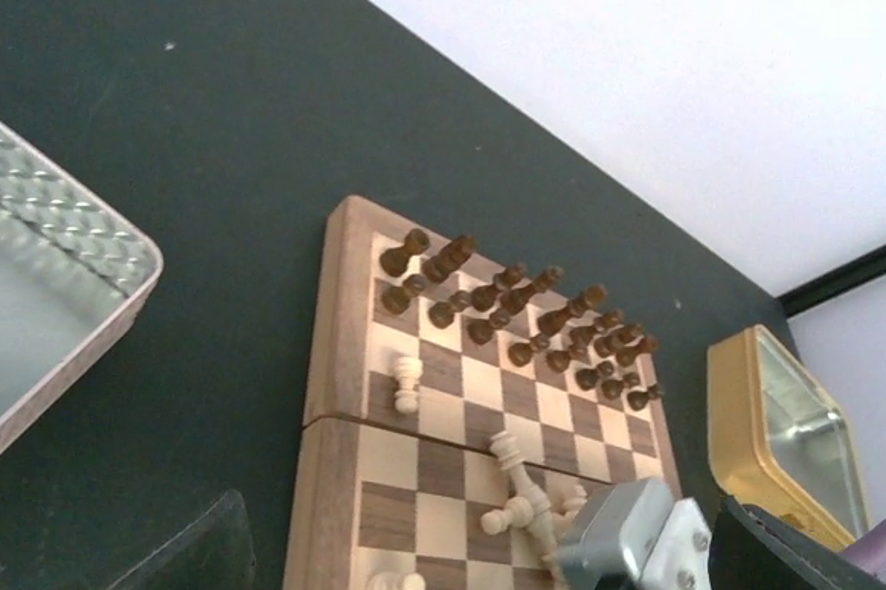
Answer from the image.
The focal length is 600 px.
[request] What is the current distance between the fingertips and the silver tray near [75, 270]?
[reply] 24.4 centimetres.
